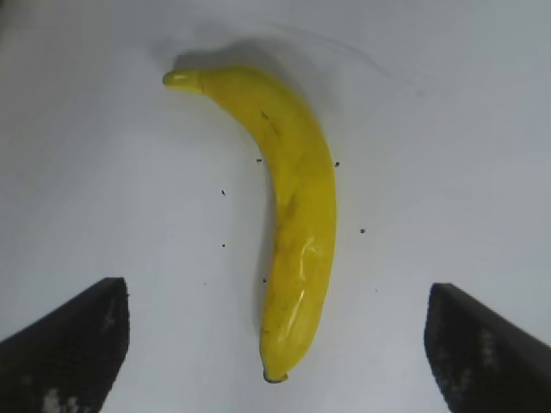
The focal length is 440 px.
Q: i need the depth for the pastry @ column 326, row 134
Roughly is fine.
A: I can't see the pastry here.
